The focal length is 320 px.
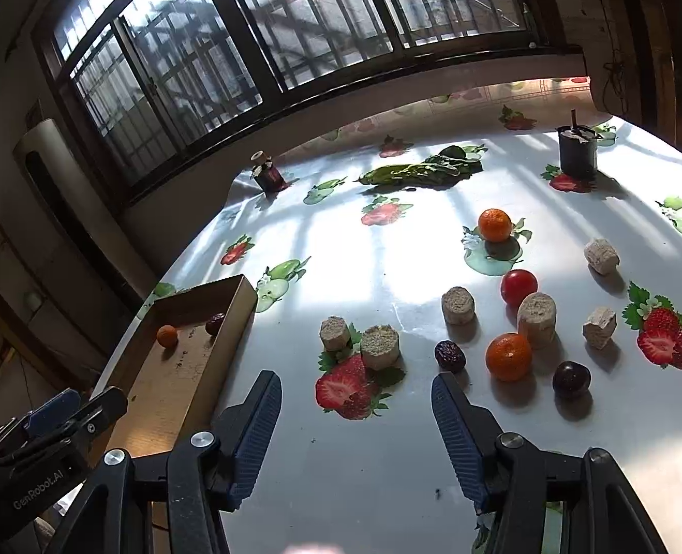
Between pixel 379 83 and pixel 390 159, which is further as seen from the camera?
pixel 379 83

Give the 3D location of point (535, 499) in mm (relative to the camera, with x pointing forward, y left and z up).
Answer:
(47, -42, -48)

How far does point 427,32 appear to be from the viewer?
990 mm

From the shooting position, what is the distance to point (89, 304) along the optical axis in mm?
1546

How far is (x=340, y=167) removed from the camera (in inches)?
25.36

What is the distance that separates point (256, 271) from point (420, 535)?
0.38m

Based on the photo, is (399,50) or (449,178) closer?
(449,178)

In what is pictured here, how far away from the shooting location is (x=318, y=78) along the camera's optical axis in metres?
1.23

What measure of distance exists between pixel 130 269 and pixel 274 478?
6.460 ft

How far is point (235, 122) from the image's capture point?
1.41 metres

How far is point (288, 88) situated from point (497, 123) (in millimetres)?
1109

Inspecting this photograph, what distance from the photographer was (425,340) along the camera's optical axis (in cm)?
24.5

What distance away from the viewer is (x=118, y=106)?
137.7 cm

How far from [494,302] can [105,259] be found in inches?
79.17

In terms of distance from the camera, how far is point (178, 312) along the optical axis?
0.44m

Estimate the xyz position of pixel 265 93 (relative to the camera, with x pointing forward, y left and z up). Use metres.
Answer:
(1.309, 0.365, 0.877)

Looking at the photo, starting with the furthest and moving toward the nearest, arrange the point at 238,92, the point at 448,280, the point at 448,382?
the point at 238,92, the point at 448,280, the point at 448,382

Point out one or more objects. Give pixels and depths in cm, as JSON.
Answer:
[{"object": "worktop", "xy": [412, 480], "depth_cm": 16.5}]
